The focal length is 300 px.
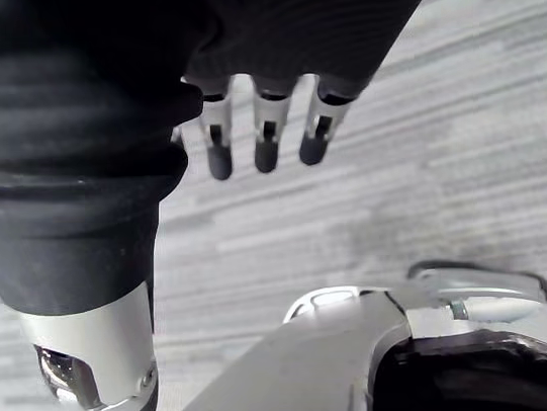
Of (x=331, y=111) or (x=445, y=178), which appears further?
(x=445, y=178)

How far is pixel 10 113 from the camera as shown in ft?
0.135

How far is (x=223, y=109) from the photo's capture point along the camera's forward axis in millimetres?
120

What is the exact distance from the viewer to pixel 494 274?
495 millimetres

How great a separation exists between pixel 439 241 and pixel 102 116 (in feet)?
1.893

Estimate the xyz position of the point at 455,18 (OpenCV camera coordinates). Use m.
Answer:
(0.328, -0.336, 0.565)

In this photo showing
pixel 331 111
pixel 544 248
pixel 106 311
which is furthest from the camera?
pixel 544 248

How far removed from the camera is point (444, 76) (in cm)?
55.8

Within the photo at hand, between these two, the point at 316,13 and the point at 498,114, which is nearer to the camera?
the point at 316,13

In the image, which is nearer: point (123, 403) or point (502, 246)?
point (123, 403)

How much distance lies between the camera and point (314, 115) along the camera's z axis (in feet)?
0.556

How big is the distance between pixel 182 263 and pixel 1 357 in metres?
0.675

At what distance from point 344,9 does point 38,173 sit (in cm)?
6.9

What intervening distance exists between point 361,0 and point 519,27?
662mm

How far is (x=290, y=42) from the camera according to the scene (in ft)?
0.252

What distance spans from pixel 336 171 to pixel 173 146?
0.555m

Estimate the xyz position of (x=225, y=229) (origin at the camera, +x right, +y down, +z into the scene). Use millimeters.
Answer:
(-104, 52, 664)

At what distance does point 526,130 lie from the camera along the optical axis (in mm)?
507

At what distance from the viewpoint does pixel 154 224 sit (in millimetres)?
70

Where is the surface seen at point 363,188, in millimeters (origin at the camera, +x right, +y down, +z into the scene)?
(170, -31, 579)

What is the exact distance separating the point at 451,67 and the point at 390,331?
0.565m

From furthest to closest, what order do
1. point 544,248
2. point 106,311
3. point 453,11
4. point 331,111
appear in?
point 453,11 → point 544,248 → point 331,111 → point 106,311

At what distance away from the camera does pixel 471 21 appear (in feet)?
1.822
